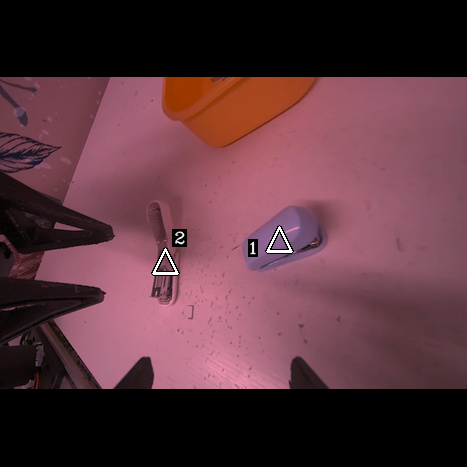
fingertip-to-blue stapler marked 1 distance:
8.3 cm
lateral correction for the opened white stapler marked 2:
left
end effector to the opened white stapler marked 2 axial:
13.8 cm
